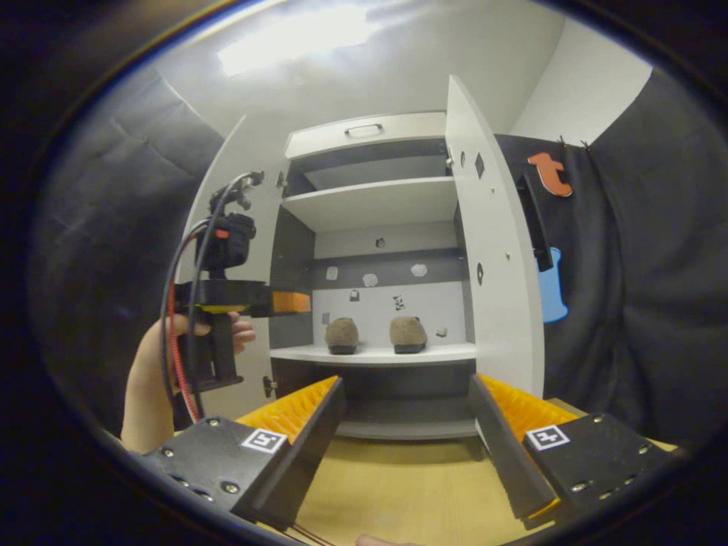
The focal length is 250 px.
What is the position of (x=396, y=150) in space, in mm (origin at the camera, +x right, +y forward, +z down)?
(81, 619, -406)

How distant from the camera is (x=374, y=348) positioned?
2.076ft

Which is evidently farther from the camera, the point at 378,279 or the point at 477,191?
the point at 378,279

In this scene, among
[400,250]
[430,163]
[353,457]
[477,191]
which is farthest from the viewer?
[400,250]

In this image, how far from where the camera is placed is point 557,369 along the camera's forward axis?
621mm

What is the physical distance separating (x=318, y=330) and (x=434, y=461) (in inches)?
23.01

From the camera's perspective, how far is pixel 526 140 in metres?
0.798

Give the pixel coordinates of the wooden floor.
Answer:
(404,485)

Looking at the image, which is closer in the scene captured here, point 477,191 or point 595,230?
point 477,191

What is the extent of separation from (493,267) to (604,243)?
88.1cm

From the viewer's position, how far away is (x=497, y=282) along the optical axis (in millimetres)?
276

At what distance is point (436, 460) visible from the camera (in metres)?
0.374

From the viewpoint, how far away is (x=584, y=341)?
1.976ft

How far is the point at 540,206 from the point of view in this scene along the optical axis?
2.427 ft

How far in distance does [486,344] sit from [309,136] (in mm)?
804

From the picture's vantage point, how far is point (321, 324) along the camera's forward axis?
80.5cm

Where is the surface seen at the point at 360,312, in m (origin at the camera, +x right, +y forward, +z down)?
(-0.013, 0.782, 0.144)

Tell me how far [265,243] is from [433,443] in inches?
27.94
